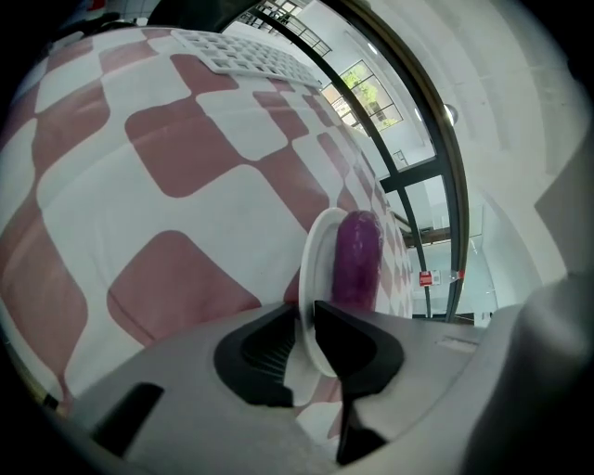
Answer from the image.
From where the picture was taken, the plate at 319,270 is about 0.13m away.
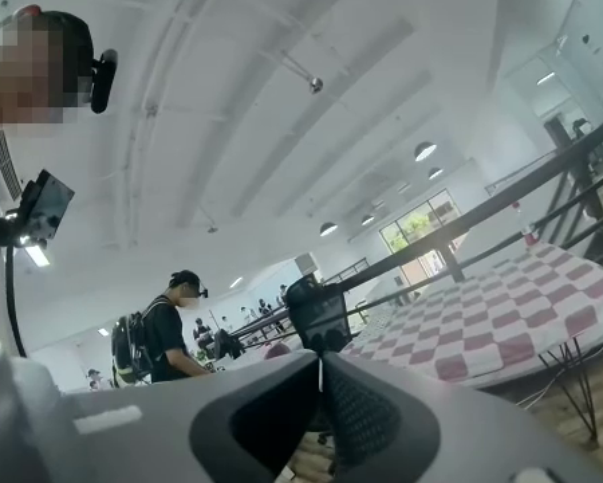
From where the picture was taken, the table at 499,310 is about 0.45m away.
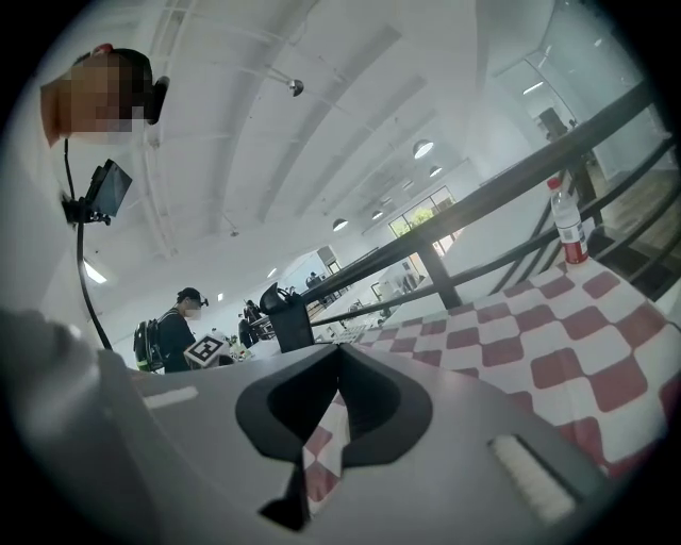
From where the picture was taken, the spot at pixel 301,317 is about 0.93m away.
